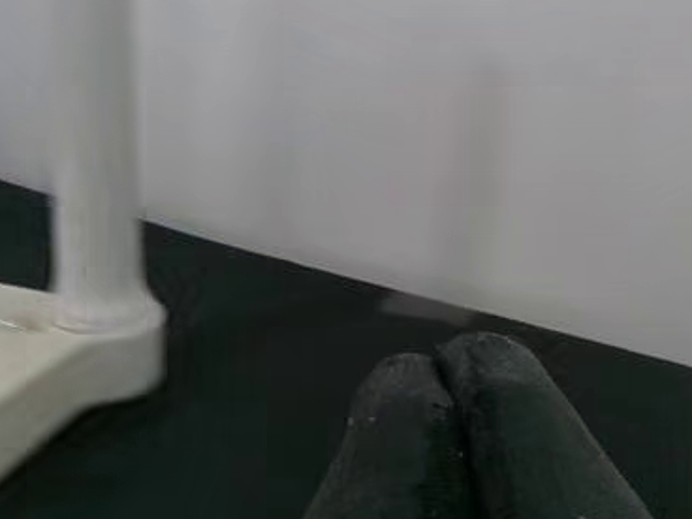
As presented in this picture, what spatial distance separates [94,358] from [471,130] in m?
0.31

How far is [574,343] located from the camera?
0.49 m

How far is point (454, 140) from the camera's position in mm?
559

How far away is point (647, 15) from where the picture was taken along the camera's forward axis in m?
0.50

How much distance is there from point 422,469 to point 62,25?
1.058 feet

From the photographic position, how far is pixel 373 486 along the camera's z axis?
69mm

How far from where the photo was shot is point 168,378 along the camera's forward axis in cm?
40.7

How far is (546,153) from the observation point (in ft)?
1.77

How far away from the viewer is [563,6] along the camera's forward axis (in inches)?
20.14

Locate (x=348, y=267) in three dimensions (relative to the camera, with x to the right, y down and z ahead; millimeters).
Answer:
(3, 7, 609)

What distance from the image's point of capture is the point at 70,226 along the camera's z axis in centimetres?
37.2

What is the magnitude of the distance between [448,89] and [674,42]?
0.505 ft

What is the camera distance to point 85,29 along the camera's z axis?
1.119ft

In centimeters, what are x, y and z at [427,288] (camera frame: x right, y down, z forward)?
(6.4, 2.3, 59.2)

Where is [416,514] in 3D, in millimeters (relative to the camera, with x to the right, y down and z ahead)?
(6, 22, 65)

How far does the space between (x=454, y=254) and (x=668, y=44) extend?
0.677 feet
